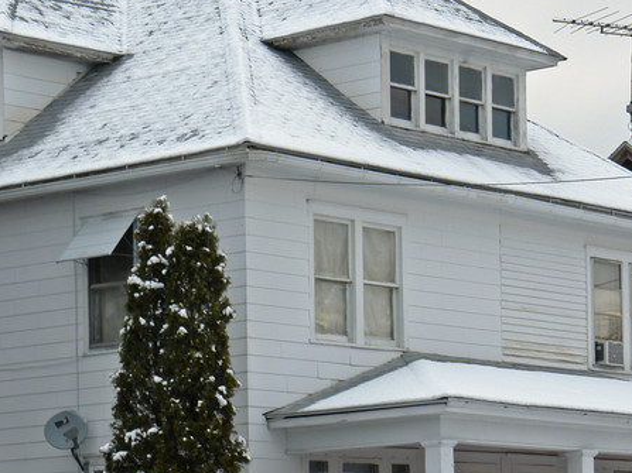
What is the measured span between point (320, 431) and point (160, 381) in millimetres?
2542

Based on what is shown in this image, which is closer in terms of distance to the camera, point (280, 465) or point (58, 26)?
point (280, 465)

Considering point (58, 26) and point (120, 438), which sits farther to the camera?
point (58, 26)

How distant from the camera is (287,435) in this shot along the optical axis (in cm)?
2300

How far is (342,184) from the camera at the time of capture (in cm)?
2416

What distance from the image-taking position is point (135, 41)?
2774 centimetres

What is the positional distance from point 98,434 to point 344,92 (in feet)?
19.2

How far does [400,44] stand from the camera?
26.6 meters

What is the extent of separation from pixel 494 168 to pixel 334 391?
458 cm

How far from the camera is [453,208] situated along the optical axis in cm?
2567

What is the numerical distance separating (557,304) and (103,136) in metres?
6.59

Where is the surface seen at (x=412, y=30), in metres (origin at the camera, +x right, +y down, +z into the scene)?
(1.23, -2.65, 26.31)

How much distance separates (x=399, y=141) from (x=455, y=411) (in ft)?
16.6

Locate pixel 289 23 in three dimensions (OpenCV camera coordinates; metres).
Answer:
(-0.36, -2.83, 27.06)

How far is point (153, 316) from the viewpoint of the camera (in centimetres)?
2129

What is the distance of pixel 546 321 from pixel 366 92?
3.85 m

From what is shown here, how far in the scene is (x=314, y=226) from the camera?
23940 mm

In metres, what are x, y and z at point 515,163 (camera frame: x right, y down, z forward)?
(2.66, -0.98, 27.41)

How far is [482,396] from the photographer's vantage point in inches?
880

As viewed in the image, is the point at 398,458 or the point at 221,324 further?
the point at 398,458

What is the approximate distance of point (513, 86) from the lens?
92.9ft
